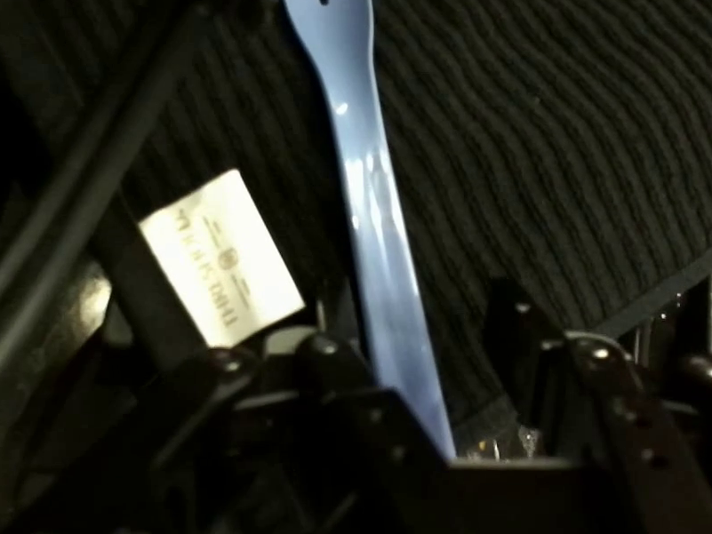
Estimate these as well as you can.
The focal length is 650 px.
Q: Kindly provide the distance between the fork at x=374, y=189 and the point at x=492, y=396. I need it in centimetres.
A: 6.4 centimetres
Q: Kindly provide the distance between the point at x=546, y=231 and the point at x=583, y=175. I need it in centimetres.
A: 2.1 centimetres
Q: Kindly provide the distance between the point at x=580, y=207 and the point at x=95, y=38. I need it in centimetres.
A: 14.6 centimetres
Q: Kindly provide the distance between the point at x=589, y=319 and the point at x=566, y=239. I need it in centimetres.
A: 2.4 centimetres
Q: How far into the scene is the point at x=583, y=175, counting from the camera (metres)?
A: 0.196 metres
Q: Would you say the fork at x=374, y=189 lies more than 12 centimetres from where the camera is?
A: yes
